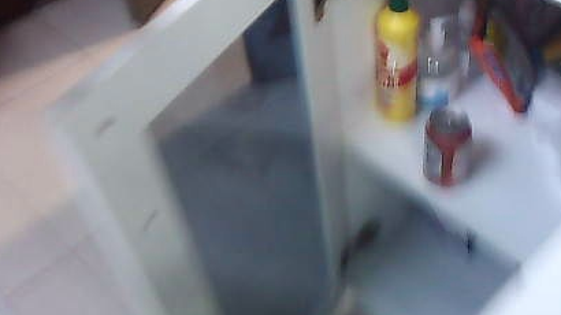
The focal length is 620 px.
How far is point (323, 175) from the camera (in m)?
1.001
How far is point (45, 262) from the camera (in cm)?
144.7
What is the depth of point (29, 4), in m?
2.173
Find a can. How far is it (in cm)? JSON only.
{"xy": [448, 126], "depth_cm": 84.7}
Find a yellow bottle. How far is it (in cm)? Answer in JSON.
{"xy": [397, 29], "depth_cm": 87.3}
